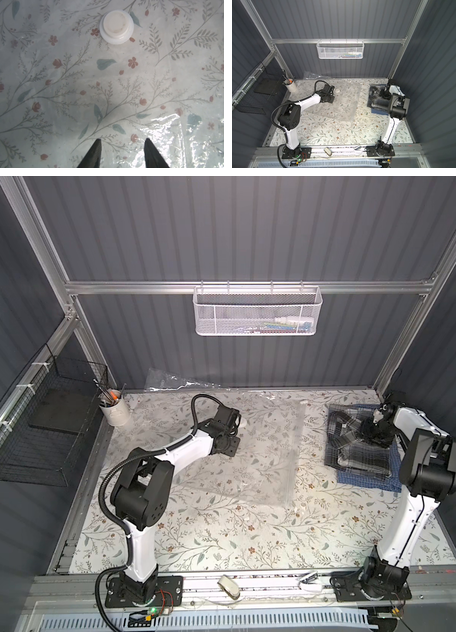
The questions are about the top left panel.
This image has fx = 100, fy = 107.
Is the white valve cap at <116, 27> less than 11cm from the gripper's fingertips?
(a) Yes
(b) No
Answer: (b)
